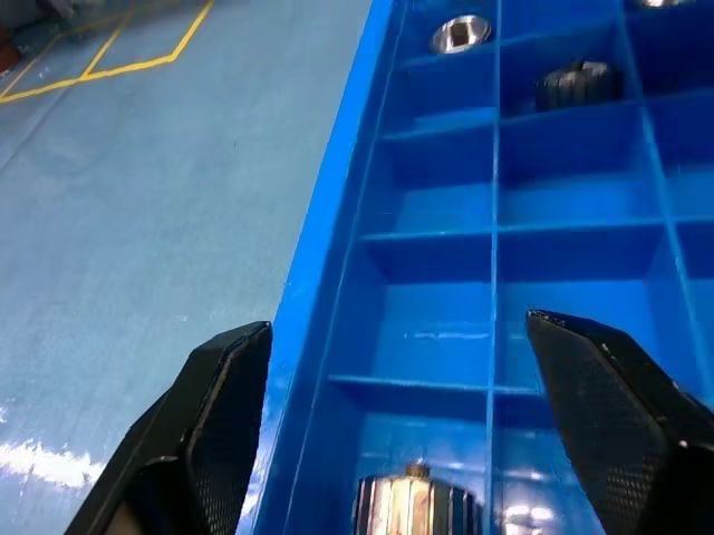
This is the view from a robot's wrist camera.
**Question:** Depth to the roller seen at (418,508), please. (Unit: centimetres) Digits only.
**Answer:** 11.5

**Question:** depth of the spot at (297,312)
(Unit: centimetres) Digits only.
**Answer:** 14.3

**Question:** between the spot at (137,426) and the spot at (625,73) which is further from camera
**Answer:** spot at (625,73)

**Question:** Can you tell how far the spot at (136,429) is from the camera (centimetres)? Digits only.
**Answer:** 6.6

